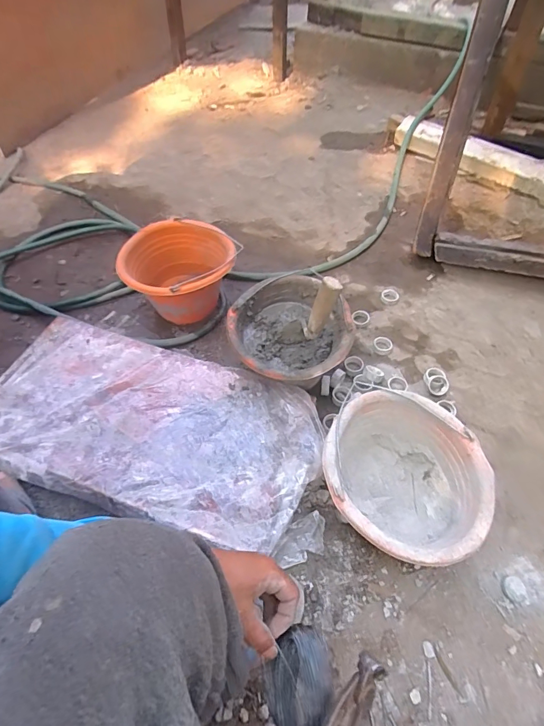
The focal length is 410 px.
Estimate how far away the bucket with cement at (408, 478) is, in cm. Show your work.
Endpoints: (408, 390), (409, 564)
True size ≈ 28.6 cm
Apparent size = √((409 - 408)² + (564 - 390)²) = 174 px
Depth = focal length × true size / apparent size = 410 × 28.6 / 174 = 67.4 cm
